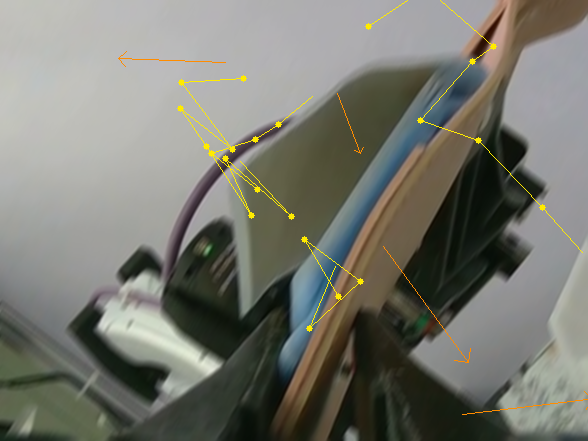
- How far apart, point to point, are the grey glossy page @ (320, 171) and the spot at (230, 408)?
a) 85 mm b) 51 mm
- a)
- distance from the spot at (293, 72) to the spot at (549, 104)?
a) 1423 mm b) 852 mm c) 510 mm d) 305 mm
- d)
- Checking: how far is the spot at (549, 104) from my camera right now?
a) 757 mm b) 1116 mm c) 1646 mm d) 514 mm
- a)
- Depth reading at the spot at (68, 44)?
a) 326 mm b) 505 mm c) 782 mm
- c)
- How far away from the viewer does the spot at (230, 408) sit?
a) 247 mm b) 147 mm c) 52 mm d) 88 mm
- d)
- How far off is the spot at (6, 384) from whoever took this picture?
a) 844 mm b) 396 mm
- a)
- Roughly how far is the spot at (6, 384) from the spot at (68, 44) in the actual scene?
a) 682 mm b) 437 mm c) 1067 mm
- b)
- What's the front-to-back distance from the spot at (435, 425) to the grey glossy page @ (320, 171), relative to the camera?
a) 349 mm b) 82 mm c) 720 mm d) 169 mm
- b)
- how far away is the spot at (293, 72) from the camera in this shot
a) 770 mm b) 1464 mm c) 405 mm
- a)
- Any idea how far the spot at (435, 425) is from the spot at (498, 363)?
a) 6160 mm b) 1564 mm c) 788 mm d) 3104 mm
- c)
